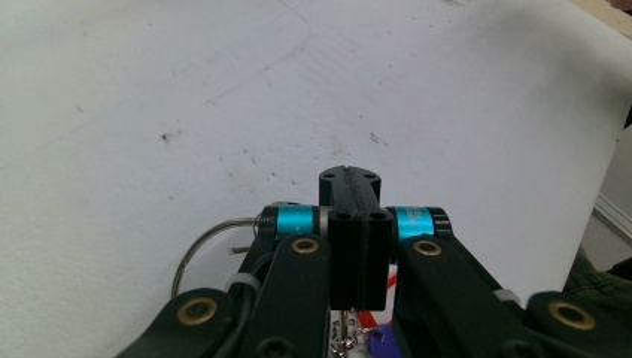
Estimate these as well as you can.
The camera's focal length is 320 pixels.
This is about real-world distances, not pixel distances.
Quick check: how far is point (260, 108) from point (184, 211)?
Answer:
About 9.1 centimetres, straight-line.
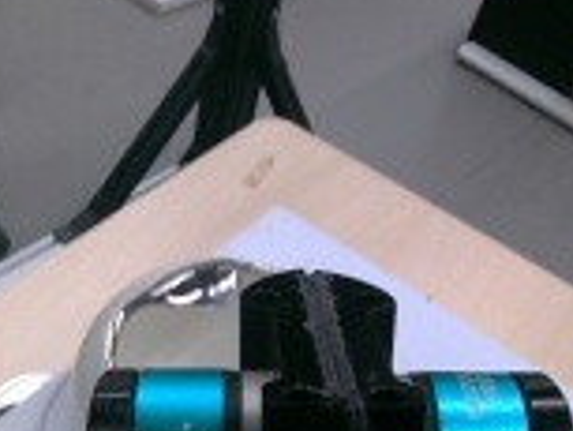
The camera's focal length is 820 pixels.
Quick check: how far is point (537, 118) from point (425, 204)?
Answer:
About 144.3 centimetres, straight-line.
